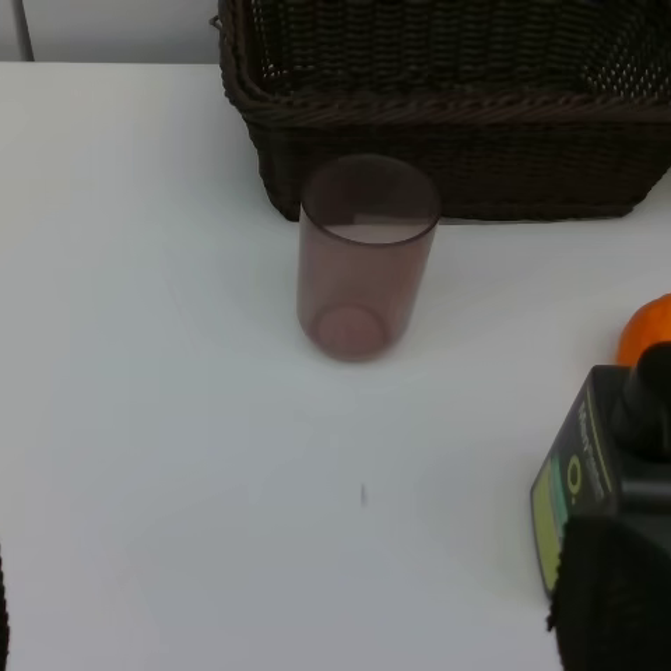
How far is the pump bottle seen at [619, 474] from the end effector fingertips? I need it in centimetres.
22.2
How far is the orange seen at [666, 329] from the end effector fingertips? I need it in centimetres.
36.9
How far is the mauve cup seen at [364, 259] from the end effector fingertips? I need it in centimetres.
28.8
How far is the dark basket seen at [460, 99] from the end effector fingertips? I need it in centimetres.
38.8
